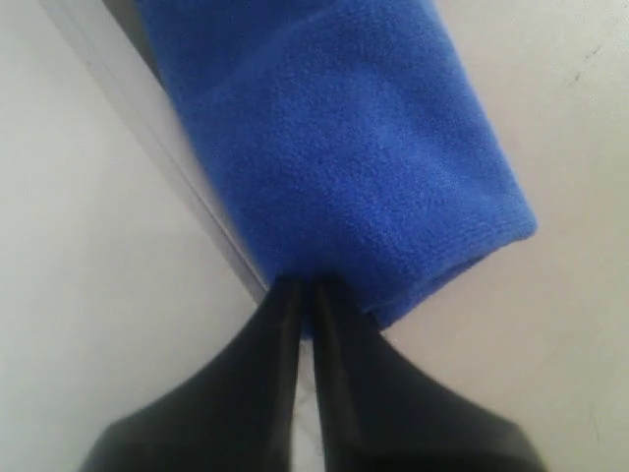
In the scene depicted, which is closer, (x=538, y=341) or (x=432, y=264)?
(x=432, y=264)

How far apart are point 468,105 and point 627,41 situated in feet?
0.358

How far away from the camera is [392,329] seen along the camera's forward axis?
6.09 inches

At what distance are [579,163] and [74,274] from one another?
17.5 centimetres

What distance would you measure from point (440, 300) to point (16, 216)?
129 millimetres

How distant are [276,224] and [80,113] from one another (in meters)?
0.067

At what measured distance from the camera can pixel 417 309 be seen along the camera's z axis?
0.518ft

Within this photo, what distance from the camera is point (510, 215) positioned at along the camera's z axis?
0.429 feet

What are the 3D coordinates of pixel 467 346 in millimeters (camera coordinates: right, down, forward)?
(51, 43, 160)

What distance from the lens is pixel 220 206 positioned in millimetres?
148

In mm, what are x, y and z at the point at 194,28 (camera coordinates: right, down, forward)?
(-33, -52, 136)

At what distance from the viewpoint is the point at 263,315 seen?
100 millimetres

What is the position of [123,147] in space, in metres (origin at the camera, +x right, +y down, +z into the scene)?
(-0.056, -0.020, 0.144)

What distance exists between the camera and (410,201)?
4.91 inches

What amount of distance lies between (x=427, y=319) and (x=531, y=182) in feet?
0.209

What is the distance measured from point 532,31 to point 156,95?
0.139 metres

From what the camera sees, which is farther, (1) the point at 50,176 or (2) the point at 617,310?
(2) the point at 617,310

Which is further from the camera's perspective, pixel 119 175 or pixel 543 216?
pixel 543 216

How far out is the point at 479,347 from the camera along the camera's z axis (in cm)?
16.1

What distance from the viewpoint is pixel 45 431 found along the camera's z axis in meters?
0.128

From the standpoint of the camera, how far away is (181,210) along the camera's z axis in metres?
0.145
